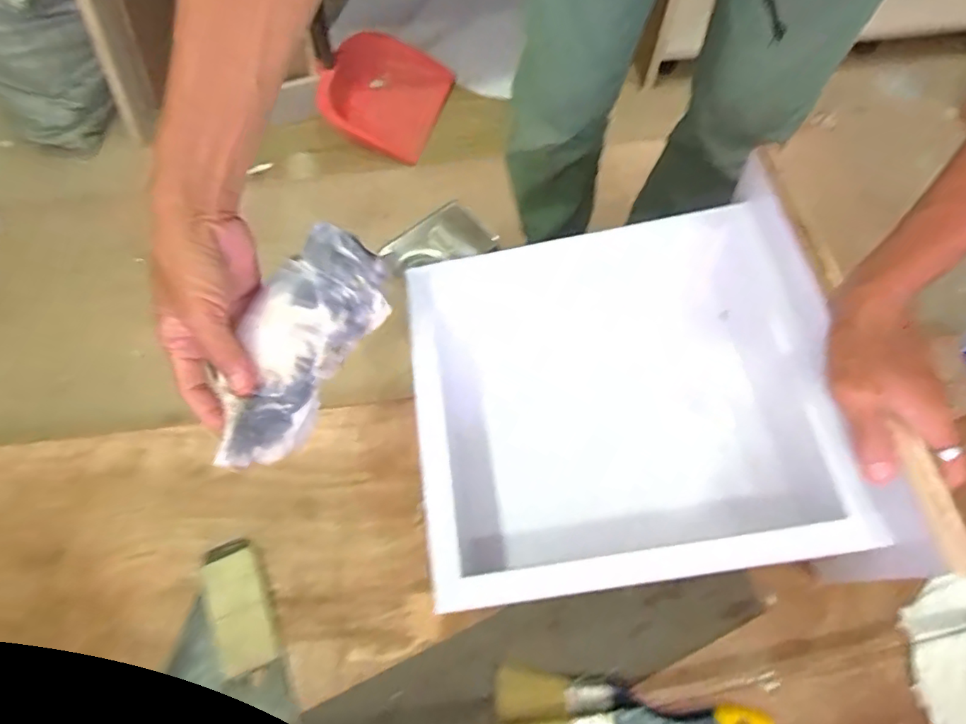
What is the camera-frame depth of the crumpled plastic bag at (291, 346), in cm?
40.8
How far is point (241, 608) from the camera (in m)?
0.486
